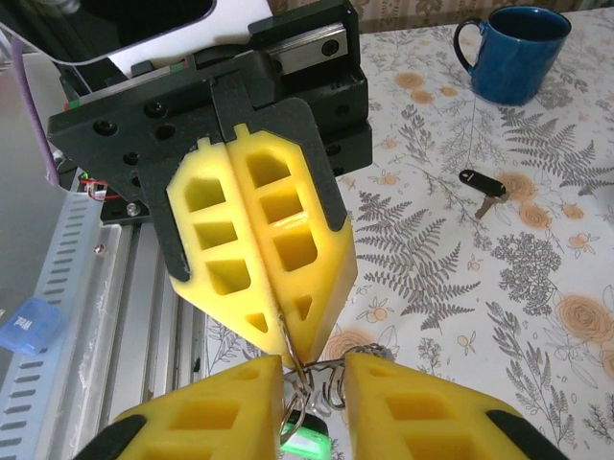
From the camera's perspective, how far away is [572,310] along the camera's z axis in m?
0.305

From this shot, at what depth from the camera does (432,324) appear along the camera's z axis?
30.4cm

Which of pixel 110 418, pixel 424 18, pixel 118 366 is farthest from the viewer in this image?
pixel 424 18

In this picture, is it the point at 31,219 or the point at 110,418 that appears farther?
the point at 31,219

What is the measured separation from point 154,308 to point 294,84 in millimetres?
262

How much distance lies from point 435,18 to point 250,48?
2.267 ft

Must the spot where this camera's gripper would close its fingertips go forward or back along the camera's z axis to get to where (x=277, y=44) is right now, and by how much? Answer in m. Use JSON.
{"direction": "forward", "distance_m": 0.025}

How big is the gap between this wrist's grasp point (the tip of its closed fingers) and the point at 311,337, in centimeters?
0.8

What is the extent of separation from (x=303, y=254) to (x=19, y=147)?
1.693ft

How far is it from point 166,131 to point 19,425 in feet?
0.953

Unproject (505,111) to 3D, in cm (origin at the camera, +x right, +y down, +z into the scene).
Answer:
(24.4, -14.8, 46.4)

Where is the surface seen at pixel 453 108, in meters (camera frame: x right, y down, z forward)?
(0.182, -0.153, 0.471)

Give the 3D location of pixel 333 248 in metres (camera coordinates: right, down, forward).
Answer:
(0.006, 0.005, 0.098)

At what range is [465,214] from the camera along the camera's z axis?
370 millimetres

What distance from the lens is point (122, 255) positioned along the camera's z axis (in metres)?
0.356

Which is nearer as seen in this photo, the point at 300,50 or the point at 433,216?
the point at 300,50

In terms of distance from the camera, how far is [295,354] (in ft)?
0.311

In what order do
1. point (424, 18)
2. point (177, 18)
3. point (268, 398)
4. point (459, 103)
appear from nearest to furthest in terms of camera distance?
point (268, 398) < point (177, 18) < point (459, 103) < point (424, 18)

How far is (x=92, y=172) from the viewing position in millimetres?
123

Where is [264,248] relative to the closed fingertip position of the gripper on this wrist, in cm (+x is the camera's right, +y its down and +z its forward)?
(-1.3, -3.1, 0.5)

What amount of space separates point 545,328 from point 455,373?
0.284 feet

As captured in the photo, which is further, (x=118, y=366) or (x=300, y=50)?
(x=118, y=366)

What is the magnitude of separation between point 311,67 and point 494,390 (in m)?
0.263

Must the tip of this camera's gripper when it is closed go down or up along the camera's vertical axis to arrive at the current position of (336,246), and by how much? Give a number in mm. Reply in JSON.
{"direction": "up", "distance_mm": 31}

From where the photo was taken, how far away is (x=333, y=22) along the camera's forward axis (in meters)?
0.119

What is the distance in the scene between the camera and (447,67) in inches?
20.86

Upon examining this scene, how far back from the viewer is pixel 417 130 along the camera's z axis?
0.449 metres
